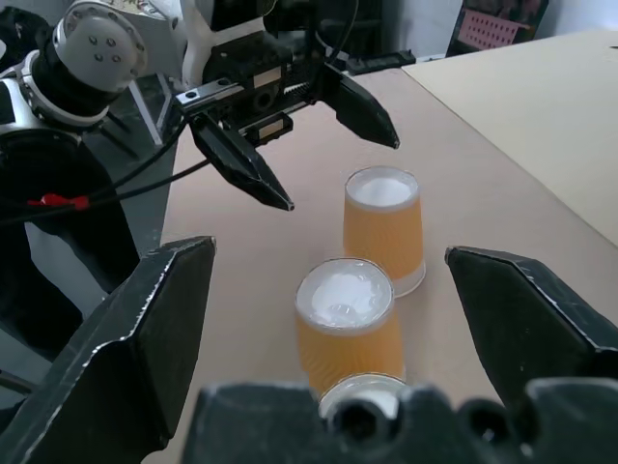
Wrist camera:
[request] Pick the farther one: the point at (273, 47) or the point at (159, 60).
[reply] The point at (159, 60).
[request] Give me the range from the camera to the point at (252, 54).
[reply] 219 millimeters.
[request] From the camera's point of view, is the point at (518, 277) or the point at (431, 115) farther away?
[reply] The point at (431, 115).
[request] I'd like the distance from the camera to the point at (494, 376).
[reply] 81 millimeters.
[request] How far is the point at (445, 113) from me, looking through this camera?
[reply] 566 millimeters.
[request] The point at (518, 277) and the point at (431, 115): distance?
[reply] 543 millimeters.
